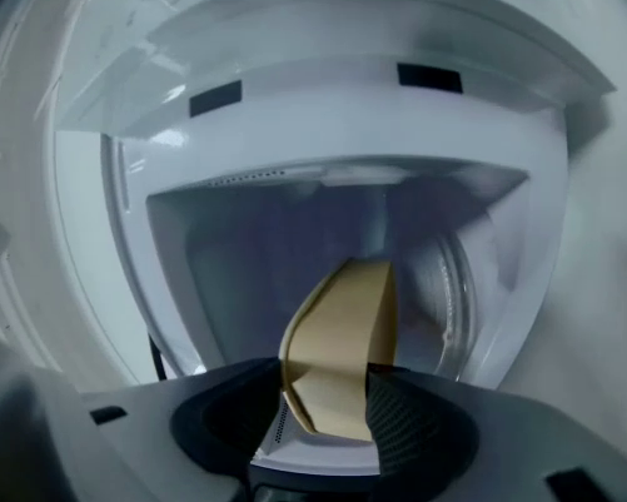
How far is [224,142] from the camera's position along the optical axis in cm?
8.4

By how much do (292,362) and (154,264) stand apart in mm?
93

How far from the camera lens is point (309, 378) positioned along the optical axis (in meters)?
0.082

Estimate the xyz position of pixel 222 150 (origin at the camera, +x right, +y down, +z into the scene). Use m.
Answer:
(-0.046, -0.052, 0.087)

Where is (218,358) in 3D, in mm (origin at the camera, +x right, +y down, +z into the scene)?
(-76, 83, 126)

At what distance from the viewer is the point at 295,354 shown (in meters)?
0.088

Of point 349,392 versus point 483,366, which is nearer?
point 349,392

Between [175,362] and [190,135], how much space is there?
143 millimetres

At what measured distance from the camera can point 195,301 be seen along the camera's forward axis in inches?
4.25

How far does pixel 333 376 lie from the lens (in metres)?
0.080

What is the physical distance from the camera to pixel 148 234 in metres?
0.084

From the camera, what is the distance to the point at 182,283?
100mm

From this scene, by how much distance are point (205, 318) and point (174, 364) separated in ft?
0.152

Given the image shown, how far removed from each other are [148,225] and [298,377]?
4.38 inches

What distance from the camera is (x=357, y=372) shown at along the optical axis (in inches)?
3.04

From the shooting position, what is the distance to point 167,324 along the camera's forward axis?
100mm

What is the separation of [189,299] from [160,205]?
0.058 meters

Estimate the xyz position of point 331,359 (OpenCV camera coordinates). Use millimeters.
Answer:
(8, 53, 84)

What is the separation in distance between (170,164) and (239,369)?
0.330 feet
